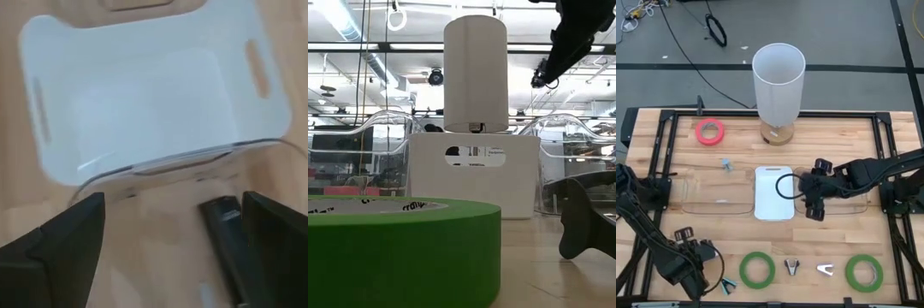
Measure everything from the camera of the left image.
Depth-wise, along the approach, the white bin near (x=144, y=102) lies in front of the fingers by 19.5 centimeters.
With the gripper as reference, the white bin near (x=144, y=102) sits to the left.
